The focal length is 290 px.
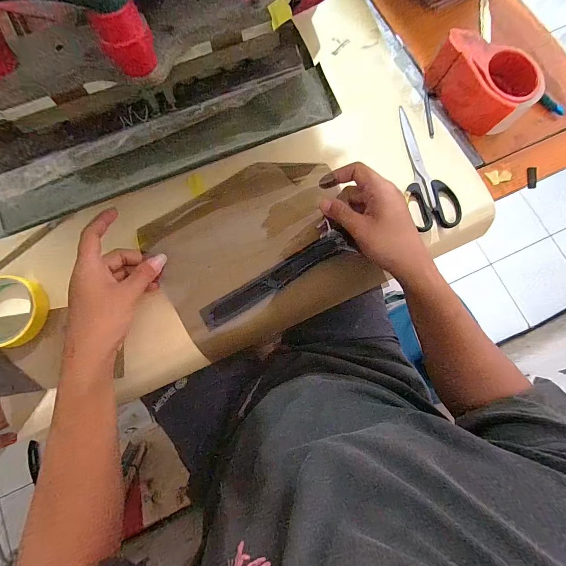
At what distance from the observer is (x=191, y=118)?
1.044ft

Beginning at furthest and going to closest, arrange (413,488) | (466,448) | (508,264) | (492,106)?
(508,264)
(492,106)
(466,448)
(413,488)

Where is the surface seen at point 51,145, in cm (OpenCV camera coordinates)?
(-24.4, -14.6, 30.6)

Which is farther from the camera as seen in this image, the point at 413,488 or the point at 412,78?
the point at 412,78

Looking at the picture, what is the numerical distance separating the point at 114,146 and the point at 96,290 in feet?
0.513

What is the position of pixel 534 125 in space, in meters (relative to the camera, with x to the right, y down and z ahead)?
(0.369, -0.231, 0.424)

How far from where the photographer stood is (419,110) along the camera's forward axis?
1.422 feet

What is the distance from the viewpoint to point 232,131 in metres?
0.320

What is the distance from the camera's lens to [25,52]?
0.243 m

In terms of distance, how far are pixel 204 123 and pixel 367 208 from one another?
20.5 cm

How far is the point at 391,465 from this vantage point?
0.241m

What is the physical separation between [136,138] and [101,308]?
186mm

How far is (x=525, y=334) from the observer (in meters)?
1.150

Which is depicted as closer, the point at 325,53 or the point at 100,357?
the point at 100,357

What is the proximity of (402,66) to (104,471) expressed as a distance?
2.227 ft

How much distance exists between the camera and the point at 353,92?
1.438ft

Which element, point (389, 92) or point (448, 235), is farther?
point (389, 92)

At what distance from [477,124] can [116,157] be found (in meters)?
0.465

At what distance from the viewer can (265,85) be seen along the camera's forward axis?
0.322 metres

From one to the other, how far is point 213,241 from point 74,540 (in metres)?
0.348

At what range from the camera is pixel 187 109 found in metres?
0.319

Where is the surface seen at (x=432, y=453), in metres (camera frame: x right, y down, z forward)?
(0.128, 0.145, 0.248)

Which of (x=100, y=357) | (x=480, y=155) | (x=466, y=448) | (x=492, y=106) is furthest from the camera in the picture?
(x=480, y=155)
